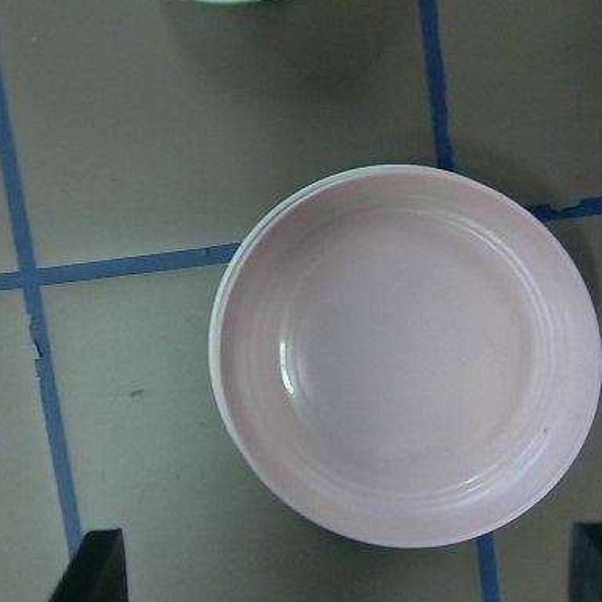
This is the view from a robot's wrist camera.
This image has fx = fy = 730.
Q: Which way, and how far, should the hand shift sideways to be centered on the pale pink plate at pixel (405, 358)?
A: Best guess: 5.8 centimetres to the right.
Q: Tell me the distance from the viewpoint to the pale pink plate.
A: The pale pink plate sits about 43.1 centimetres away.
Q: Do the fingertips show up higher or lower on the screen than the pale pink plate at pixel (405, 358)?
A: The fingertips are lower in the picture.
